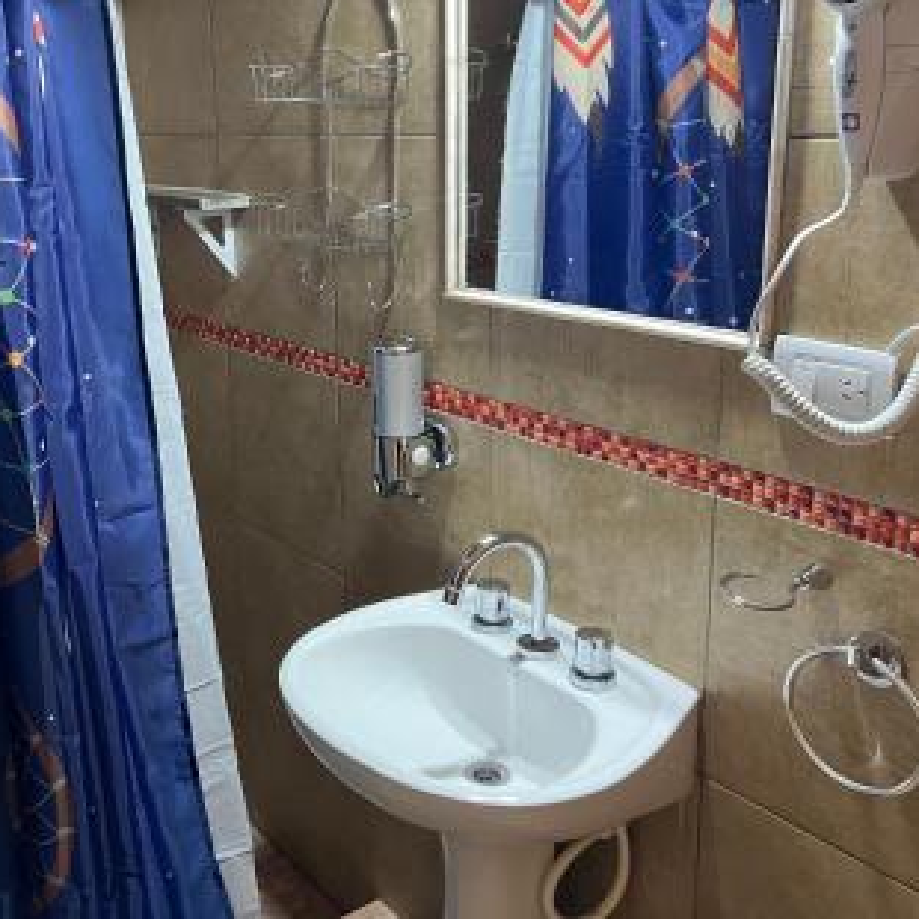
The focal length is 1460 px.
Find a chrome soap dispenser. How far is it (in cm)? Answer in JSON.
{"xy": [404, 422], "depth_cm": 167.7}
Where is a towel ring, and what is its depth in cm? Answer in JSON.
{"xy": [878, 677], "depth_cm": 126.5}
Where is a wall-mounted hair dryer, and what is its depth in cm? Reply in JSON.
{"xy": [884, 108], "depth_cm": 115.2}
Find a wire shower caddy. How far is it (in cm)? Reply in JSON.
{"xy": [333, 93], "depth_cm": 177.1}
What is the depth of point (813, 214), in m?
1.26
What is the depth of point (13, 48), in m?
1.29
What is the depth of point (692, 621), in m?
1.43
